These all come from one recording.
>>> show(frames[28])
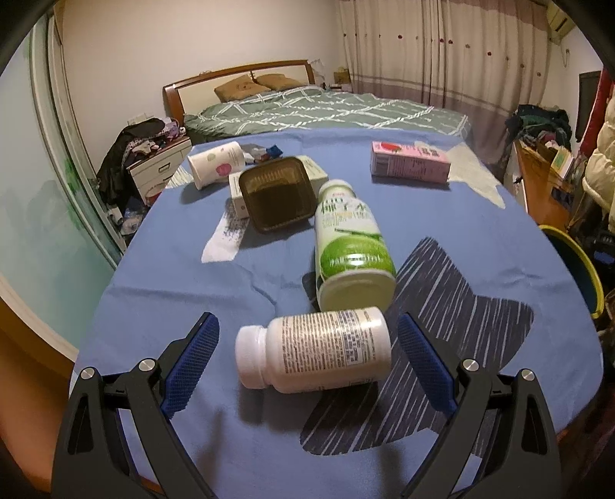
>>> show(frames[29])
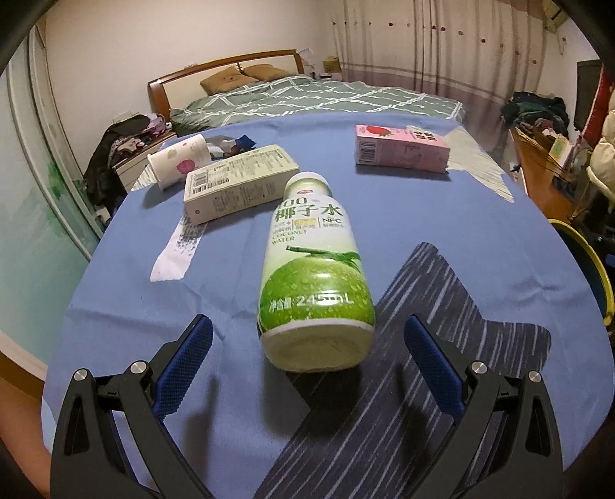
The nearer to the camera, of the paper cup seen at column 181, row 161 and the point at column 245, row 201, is the point at column 245, row 201.
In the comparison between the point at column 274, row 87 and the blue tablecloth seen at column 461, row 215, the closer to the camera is the blue tablecloth seen at column 461, row 215.
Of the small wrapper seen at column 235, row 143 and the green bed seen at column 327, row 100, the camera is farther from the green bed.
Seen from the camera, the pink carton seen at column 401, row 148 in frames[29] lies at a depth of 249mm.
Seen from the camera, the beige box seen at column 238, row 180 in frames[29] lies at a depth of 211mm.
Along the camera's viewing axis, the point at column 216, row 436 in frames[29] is 95mm out.
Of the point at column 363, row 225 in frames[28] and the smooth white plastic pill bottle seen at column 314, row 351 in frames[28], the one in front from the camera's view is the smooth white plastic pill bottle seen at column 314, row 351 in frames[28].
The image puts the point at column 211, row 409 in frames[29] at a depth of 107mm.
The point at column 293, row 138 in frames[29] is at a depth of 349mm.
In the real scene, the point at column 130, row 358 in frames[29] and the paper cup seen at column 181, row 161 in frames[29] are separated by 249mm, point to point.
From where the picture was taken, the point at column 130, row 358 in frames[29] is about 127mm away.
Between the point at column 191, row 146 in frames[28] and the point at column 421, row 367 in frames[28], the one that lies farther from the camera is the point at column 191, row 146 in frames[28].
